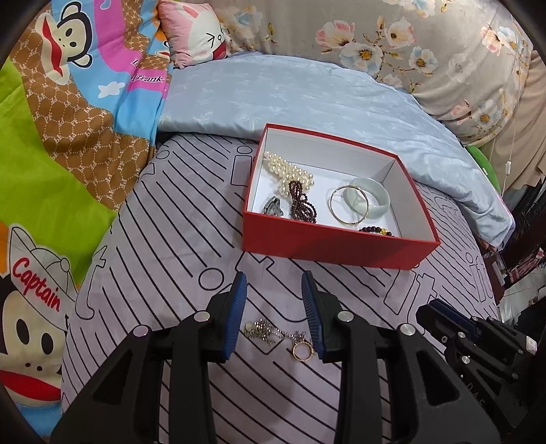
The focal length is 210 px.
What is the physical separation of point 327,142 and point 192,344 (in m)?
0.32

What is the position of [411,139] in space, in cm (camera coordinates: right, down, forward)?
(38.4, -23.1, 46.0)

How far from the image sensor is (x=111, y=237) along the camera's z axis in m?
0.20

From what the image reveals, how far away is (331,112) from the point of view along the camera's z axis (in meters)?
0.44

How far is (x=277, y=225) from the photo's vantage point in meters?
0.18

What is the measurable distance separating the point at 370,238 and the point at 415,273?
0.13 m

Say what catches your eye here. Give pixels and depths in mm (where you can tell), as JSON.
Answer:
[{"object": "smooth pale-green bangle", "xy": [370, 196]}, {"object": "rectangular red cardboard box", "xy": [328, 244], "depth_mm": 201}, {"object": "gold ring", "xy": [302, 350]}, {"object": "pearl strand", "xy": [290, 169]}, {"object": "thin gold bangle", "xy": [348, 204]}, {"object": "pale blue quilt", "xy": [307, 99], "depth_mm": 469}]

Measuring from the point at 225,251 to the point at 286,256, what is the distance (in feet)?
0.22

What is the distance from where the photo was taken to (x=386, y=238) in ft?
0.61

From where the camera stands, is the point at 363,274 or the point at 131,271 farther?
the point at 363,274

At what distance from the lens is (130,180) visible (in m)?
0.31

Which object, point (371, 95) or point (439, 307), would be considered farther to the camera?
point (371, 95)

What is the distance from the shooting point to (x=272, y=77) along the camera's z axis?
0.57m

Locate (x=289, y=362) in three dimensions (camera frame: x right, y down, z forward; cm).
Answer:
(1.5, 12.9, 16.3)

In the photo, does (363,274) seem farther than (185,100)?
No

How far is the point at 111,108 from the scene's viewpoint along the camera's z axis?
10.14 inches

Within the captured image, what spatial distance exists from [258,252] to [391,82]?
1185 mm

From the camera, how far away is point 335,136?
11.75 inches
